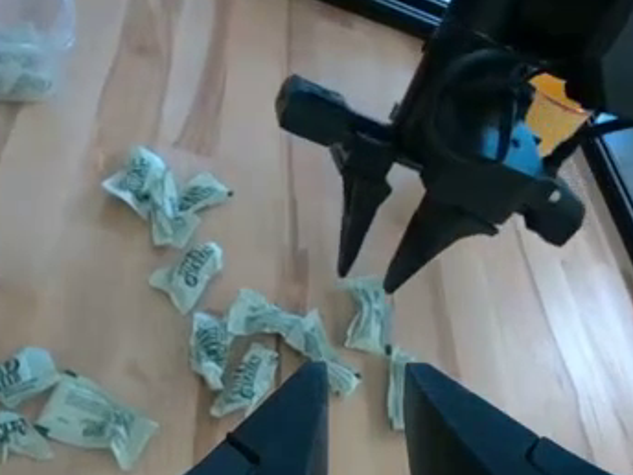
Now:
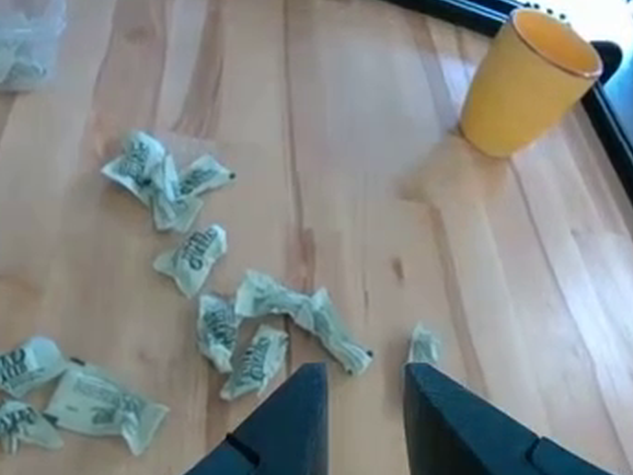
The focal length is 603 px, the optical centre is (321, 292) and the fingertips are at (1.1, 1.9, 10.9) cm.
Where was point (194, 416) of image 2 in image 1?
[183, 432]
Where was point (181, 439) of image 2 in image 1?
[169, 454]
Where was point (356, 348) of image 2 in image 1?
[344, 370]
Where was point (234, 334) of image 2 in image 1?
[226, 351]
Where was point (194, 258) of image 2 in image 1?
[189, 275]
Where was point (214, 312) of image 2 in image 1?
[206, 329]
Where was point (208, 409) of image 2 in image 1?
[197, 426]
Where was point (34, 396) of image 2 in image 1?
[26, 407]
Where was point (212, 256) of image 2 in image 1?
[207, 274]
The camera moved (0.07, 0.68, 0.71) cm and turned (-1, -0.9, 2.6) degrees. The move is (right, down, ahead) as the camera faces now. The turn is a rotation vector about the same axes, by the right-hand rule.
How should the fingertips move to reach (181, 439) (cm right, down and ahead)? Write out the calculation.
Same point in image 1: (169, 454)
Lens distortion: small
Without the rotation = (169, 454) rotated by (1, 0.9, -2.6) degrees = (187, 449)
Disparity in y = 449 − 439 = 10 px
Pixels from centre = 449 − 292 = 157 px
Depth = (focal length × move down − pixels from centre × move ahead) ÷ disparity = (603 × 0.68 − 157 × 0.71) ÷ 10 = (410.04 − 111.47) ÷ 10 = 298.57 ÷ 10 = 29.9 cm
Right of the camera = (x − centre x) × depth ÷ focal length = (181 − 321) × 29.9 ÷ 603 = -6.9 cm
Down from the camera = (y − centre y) × depth ÷ focal length = (439 − 292) × 29.9 ÷ 603 = 7.3 cm
From the fingertips = (right, down, depth) − fingertips = (-6.9, 7.3, 29.9) − (1.1, 1.9, 10.9) = (-8.0, 5.4, 19.0) cm
Is that point where the fingertips would close? no
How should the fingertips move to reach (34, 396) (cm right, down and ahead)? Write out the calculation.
Same point in image 1: (26, 407)
Lens distortion: small
Without the rotation = (26, 407) rotated by (1, 0.9, -2.6) degrees = (44, 408)
Disparity in y = 408 − 396 = 12 px
Pixels from centre = 408 − 292 = 116 px
Depth = (focal length × move down − pixels from centre × move ahead) ÷ disparity = (603 × 0.68 − 116 × 0.71) ÷ 12 = (410.04 − 82.36) ÷ 12 = 327.68 ÷ 12 = 27.3 cm
Right of the camera = (x − centre x) × depth ÷ focal length = (34 − 321) × 27.3 ÷ 603 = -13.0 cm
Down from the camera = (y − centre y) × depth ÷ focal length = (396 − 292) × 27.3 ÷ 603 = 4.7 cm
From the fingertips = (right, down, depth) − fingertips = (-13.0, 4.7, 27.3) − (1.1, 1.9, 10.9) = (-14.1, 2.8, 16.4) cm
Is that point where the fingertips would close? no
